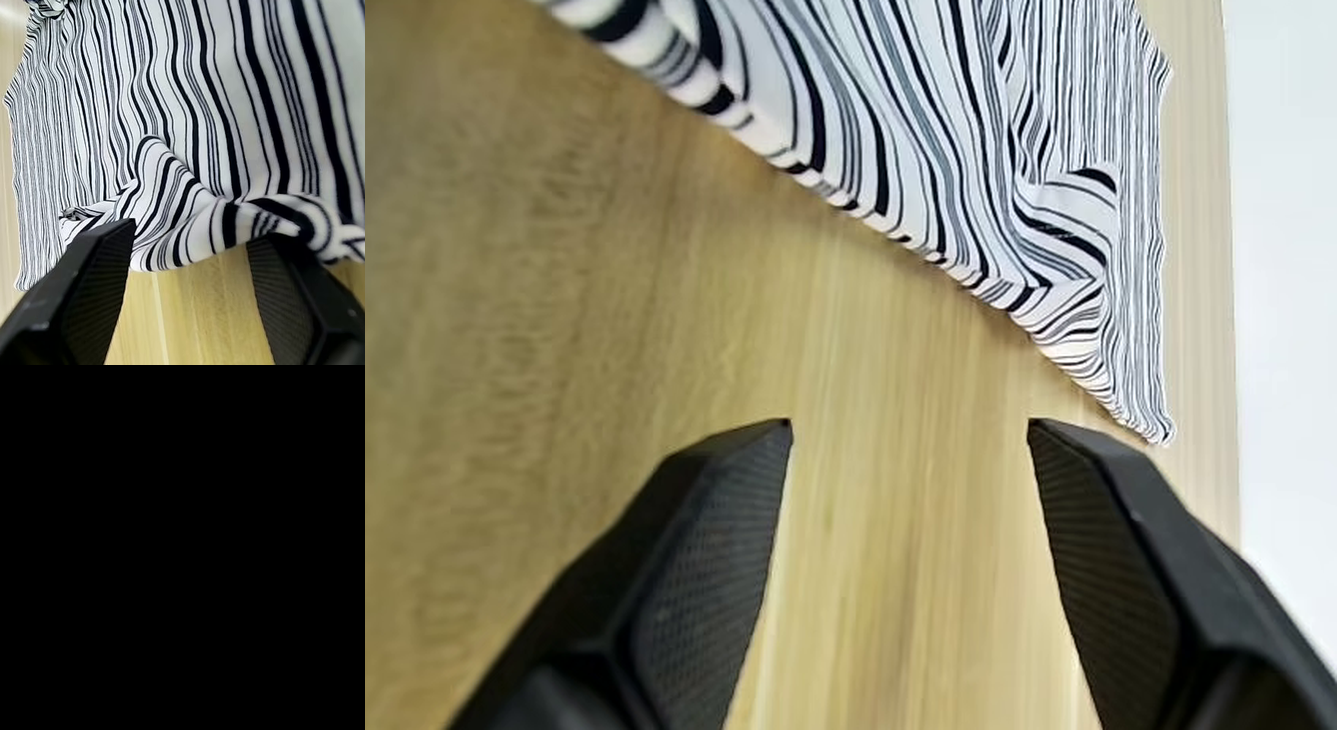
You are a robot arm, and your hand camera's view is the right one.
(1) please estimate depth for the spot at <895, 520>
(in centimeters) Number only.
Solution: 16.9
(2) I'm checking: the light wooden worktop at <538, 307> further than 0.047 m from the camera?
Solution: yes
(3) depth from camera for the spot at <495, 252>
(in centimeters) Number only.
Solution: 9.8
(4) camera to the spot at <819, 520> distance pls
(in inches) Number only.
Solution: 5.7
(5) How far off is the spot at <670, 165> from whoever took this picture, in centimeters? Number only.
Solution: 11.9
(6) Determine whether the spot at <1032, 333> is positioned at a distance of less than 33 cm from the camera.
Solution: yes
